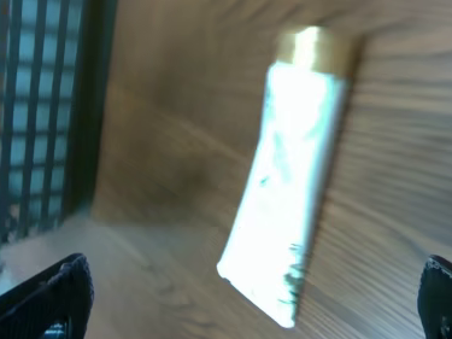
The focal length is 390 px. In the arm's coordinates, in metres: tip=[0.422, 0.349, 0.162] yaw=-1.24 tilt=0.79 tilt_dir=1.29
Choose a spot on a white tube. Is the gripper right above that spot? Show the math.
White tube: at (263, 262)
Spot straight below the gripper: (439, 194)
Error right in the picture ≈ -0.112 m
Error up in the picture ≈ -0.058 m
Picture right, in the arm's axes = (cos(yaw), sin(yaw)) = (cos(-1.24), sin(-1.24)) = (0.325, -0.946)
Picture up, in the arm's axes = (-sin(yaw), cos(yaw)) = (0.946, 0.325)
Move = error right × picture right + error up × picture up = -0.112 × (0.325, -0.946) + (-0.058) × (0.946, 0.325) = (-0.091, 0.087) m
Target = tip + move = (0.422, 0.349) + (-0.091, 0.087) = (0.331, 0.436) m
Distance to move = √((-0.091)² + 0.087²) = 0.126 m
Lined up (within 0.02 m)? 0.126 ≥ 0.02, so no
